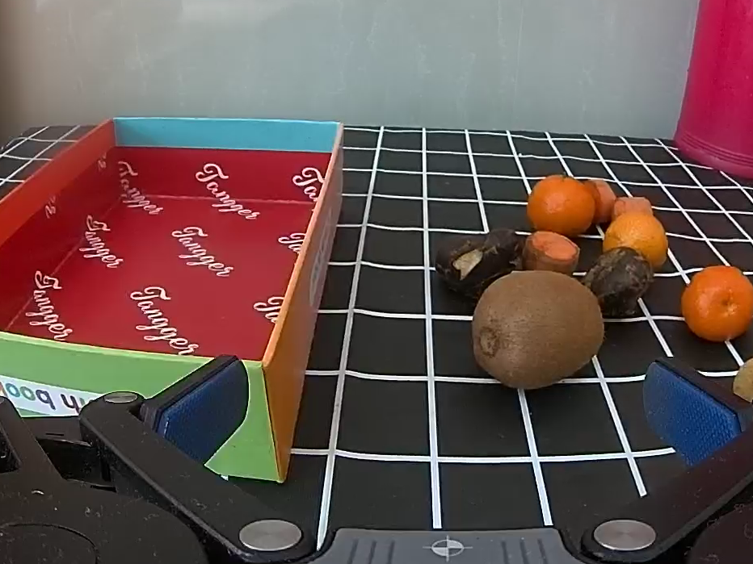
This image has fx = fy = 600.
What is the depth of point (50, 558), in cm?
4.7
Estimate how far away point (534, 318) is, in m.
0.240
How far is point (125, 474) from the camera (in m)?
0.072
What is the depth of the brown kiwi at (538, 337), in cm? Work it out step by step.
Physical size ≈ 5.0 cm
Endpoints: (538, 270), (538, 387)
Size in the image = 387 - 270 = 117 px
Distance = focal length * physical size / size in the image = 600 * 5.0 / 117 = 25.6 cm
